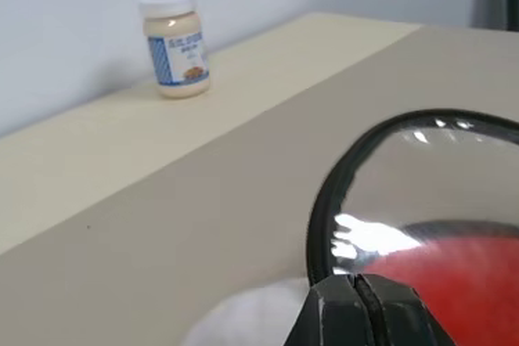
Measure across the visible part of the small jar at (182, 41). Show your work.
Physical size ≈ 5.4 cm
Edges: (150, 48), (202, 38)
Size in pixels = √((202 − 150)² + (48 − 38)²) = 53 px
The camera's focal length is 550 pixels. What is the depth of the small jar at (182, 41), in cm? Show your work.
Depth = focal length × physical size / size in pixels = 550 × 5.4 / 53 = 56.0 cm
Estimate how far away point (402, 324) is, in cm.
7.3
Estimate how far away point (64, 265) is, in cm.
35.2
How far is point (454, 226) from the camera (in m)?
0.217
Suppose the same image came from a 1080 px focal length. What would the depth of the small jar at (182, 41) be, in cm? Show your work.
Depth = focal length × physical size / size in pixels = 1080 × 5.4 / 53 = 110.0 cm
